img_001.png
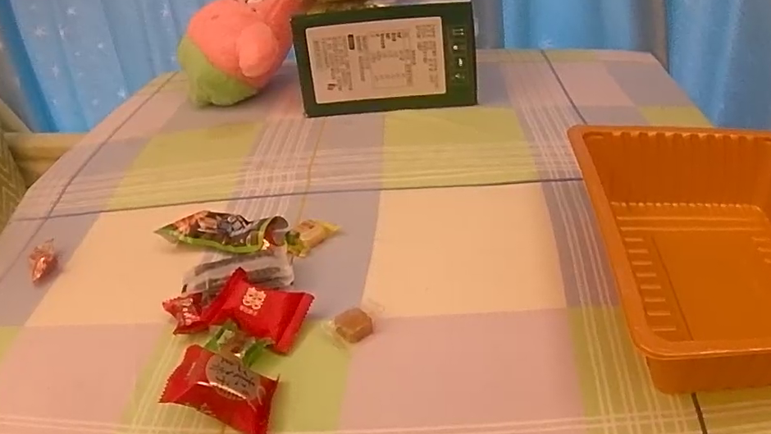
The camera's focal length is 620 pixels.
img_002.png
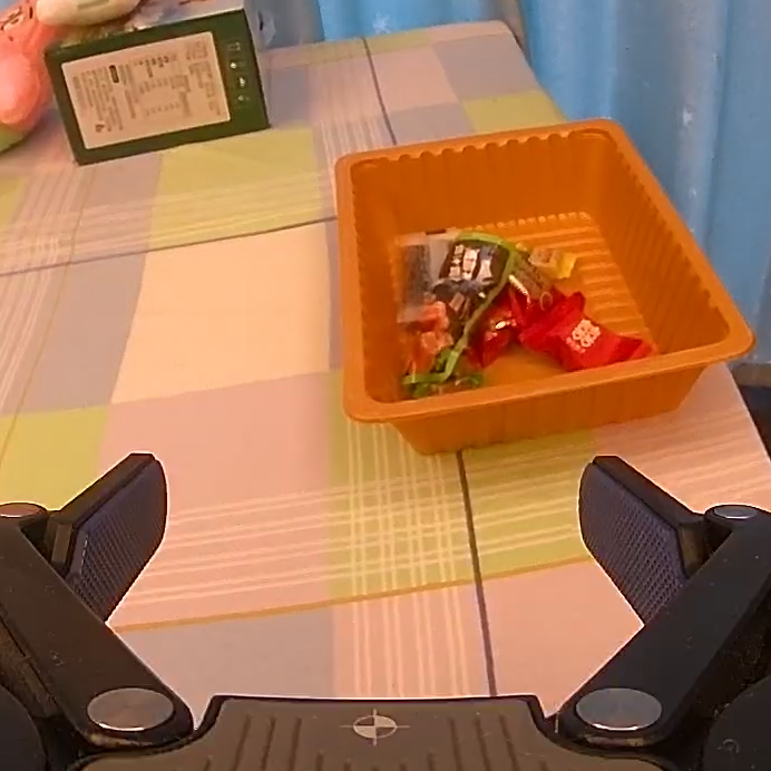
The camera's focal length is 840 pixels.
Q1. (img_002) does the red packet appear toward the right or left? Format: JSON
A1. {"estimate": "right"}

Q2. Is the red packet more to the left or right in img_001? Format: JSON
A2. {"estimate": "left"}

